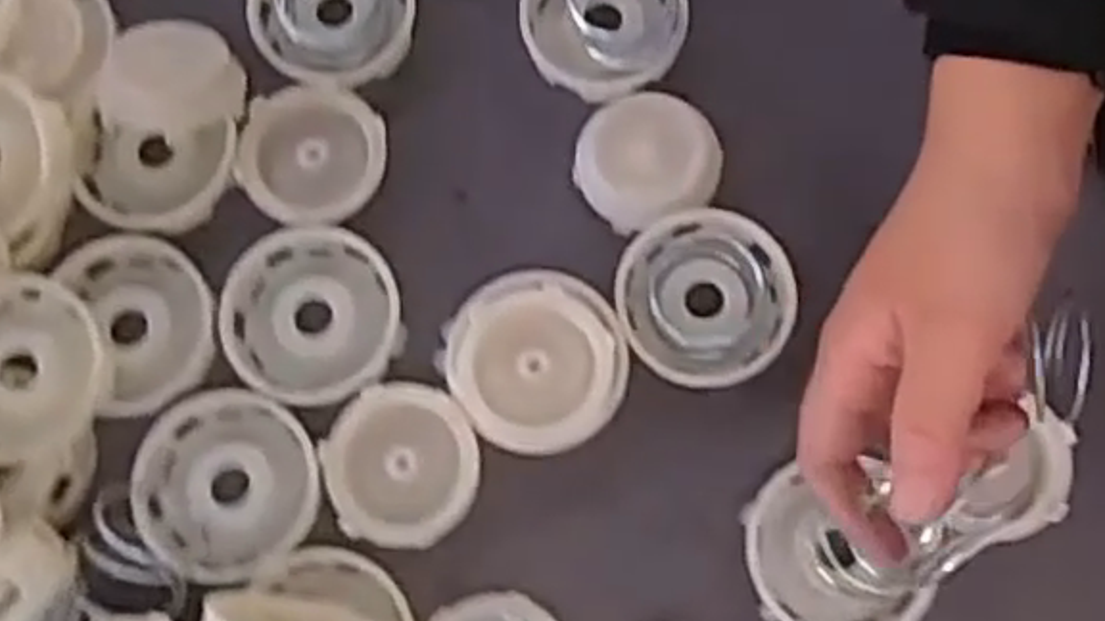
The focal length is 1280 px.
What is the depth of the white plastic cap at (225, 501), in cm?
43.8
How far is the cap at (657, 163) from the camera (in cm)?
47.4
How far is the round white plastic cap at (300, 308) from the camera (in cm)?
45.5
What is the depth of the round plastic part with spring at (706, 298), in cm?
46.0
